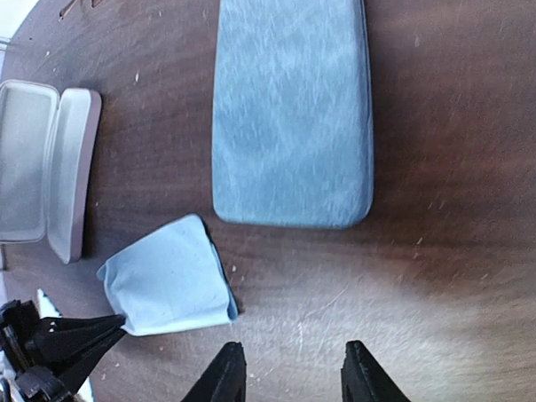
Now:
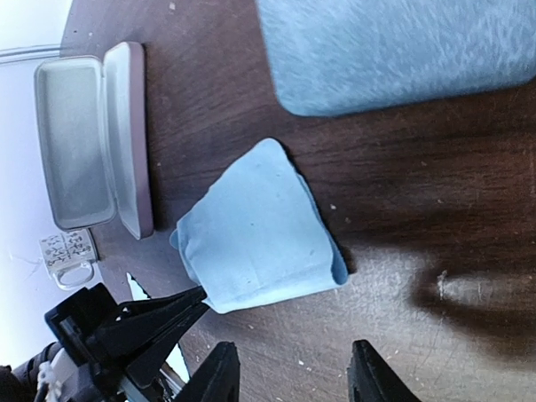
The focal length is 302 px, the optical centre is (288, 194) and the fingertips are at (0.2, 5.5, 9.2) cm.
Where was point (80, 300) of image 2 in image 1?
[18, 311]
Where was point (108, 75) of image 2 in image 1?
[62, 109]
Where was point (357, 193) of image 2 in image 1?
[251, 263]
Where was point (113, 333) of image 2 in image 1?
[48, 341]
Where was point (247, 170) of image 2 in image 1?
[174, 233]
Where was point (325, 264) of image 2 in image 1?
[223, 306]
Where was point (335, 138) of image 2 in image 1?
[241, 227]
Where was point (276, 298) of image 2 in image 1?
[185, 327]
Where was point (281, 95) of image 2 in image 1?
[216, 206]
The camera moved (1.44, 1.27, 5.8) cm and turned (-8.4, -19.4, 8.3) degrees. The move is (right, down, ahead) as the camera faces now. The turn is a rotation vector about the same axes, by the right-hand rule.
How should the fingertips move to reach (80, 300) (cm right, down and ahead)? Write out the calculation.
Match in image 1: (18, 311)
Lens distortion: too large to triangulate
Depth ≈ 17.1 cm
Right of the camera ≈ -14.9 cm
Down from the camera ≈ 7.6 cm
From the fingertips = (right, down, depth) - fingertips = (-14.9, 7.6, 17.1) - (0.2, 5.5, 9.2) = (-15.1, 2.1, 7.9) cm
Between the fingers? no
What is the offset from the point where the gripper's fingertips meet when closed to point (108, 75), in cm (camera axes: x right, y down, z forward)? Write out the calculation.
Match in image 1: (62, 109)
Lens distortion: too large to triangulate
Depth ≈ 21.8 cm
Right of the camera ≈ -15.8 cm
Down from the camera ≈ -10.4 cm
From the fingertips = (right, down, depth) - fingertips = (-15.8, -10.4, 21.8) - (0.2, 5.5, 9.2) = (-16.0, -15.9, 12.6) cm
Between the fingers? no
